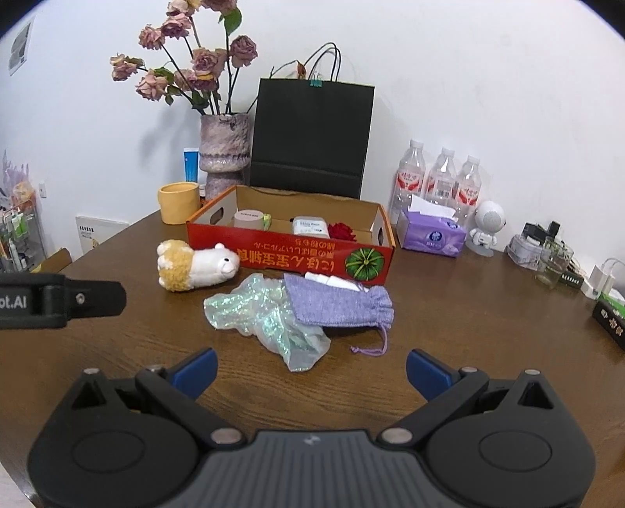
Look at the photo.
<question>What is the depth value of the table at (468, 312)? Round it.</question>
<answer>Looks like 0.42 m.</answer>
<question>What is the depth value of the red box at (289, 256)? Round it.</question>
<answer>Looks like 0.44 m.</answer>
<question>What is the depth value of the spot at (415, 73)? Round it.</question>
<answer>Looks like 0.52 m.</answer>
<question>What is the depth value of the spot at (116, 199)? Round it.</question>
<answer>Looks like 0.91 m.</answer>
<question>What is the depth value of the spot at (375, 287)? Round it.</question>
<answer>Looks like 0.38 m.</answer>
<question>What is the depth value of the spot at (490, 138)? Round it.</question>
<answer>Looks like 0.55 m.</answer>
